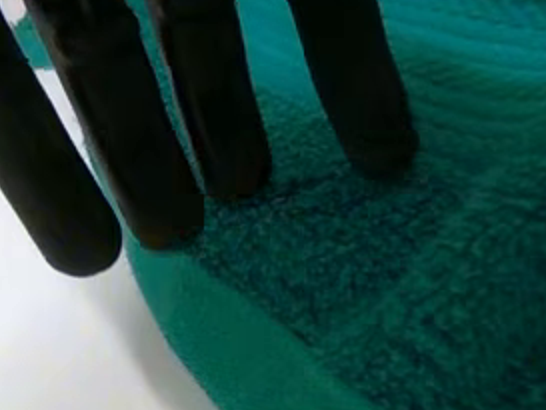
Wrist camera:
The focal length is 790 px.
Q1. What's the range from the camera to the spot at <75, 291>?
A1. 21.5 cm.

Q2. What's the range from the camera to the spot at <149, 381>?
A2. 16.9 cm.

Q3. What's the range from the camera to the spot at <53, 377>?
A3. 19.5 cm.

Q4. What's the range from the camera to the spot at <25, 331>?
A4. 21.9 cm.

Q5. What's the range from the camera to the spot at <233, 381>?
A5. 14.9 cm.

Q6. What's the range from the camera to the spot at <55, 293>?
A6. 22.1 cm.

